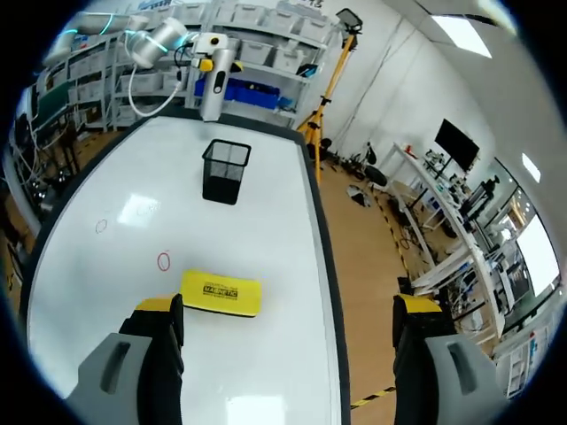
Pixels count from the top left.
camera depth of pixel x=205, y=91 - 0.33 metres
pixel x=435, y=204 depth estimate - 3.09 metres
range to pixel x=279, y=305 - 0.26 metres
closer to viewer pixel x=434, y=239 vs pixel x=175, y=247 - Pixel x=175, y=247
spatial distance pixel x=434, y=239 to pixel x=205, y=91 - 3.30 metres
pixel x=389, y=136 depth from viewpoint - 2.43 metres
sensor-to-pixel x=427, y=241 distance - 2.18 metres
